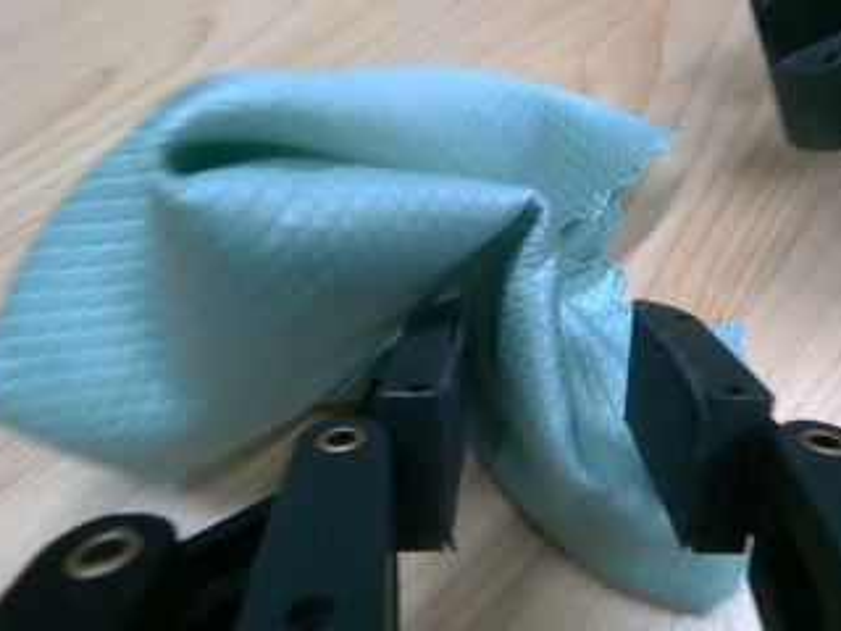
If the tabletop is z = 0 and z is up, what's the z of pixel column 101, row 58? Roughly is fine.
0 cm

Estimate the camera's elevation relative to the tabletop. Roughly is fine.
12 cm

